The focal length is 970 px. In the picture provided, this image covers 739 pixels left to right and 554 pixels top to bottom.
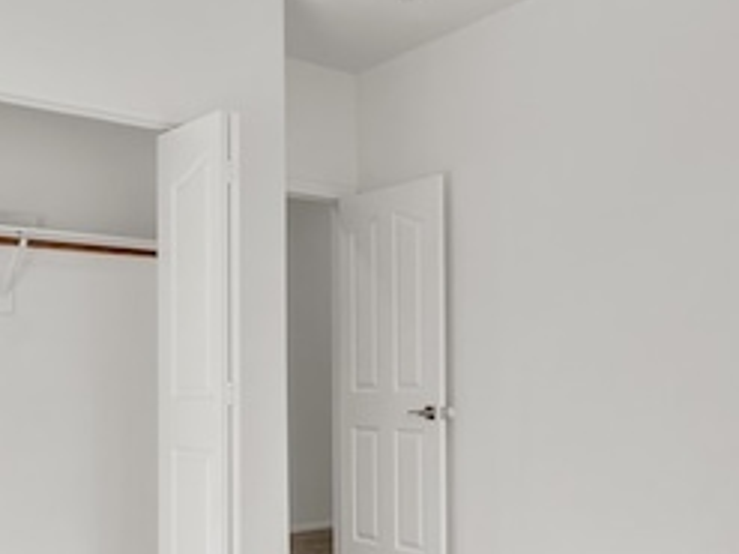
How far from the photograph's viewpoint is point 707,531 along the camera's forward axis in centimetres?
353

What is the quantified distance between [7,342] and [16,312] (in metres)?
0.13

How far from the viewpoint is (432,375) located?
15.1ft

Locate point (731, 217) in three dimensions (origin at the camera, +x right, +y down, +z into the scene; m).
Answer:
(1.30, -0.20, 3.58)

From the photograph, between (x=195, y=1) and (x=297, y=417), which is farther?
(x=297, y=417)

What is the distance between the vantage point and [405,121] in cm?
499

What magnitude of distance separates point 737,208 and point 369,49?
212cm

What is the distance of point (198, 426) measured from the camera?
3.44 meters

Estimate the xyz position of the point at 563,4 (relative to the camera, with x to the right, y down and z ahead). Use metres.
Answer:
(0.82, -1.13, 4.27)

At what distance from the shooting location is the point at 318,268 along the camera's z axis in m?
6.81

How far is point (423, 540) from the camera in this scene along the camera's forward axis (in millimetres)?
4562

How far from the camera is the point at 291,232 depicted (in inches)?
270

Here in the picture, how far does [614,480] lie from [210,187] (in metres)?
1.96

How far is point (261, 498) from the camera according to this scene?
12.8 feet

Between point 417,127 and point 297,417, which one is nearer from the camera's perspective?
point 417,127

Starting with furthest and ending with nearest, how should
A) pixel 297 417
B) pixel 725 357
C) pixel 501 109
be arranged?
pixel 297 417, pixel 501 109, pixel 725 357

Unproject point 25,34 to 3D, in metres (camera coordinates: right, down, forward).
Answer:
(-1.19, -0.83, 3.44)

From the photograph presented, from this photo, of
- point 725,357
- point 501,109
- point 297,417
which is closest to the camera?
point 725,357

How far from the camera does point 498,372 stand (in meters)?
4.39

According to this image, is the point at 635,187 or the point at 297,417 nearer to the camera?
the point at 635,187

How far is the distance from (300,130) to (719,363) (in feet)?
8.09

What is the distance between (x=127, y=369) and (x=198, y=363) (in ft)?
3.05

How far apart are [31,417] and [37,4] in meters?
1.62
